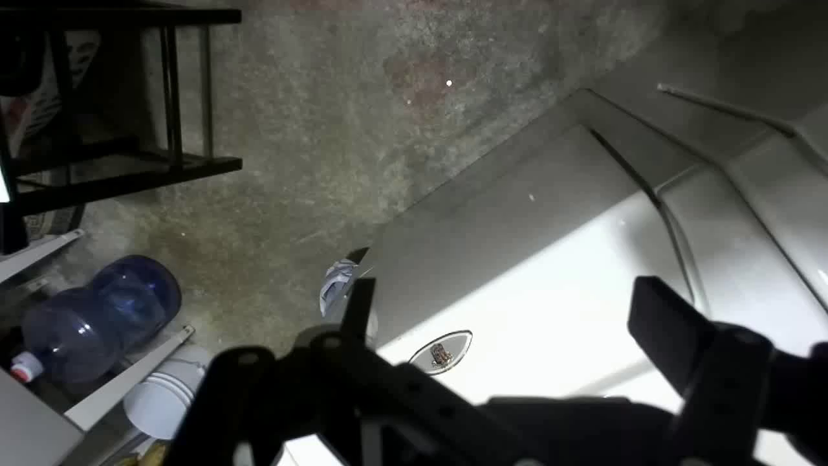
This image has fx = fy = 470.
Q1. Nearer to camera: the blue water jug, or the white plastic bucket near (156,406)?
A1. the blue water jug

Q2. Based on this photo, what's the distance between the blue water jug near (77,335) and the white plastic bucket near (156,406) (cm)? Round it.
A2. 38 cm

